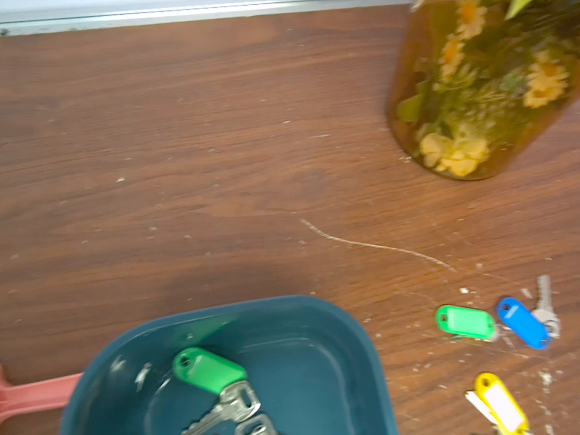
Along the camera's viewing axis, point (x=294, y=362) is 22.7 cm out.
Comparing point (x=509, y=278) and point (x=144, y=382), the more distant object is point (x=509, y=278).
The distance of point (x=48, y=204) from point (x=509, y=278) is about 39.1 cm.
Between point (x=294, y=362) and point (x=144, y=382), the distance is 9.7 cm.
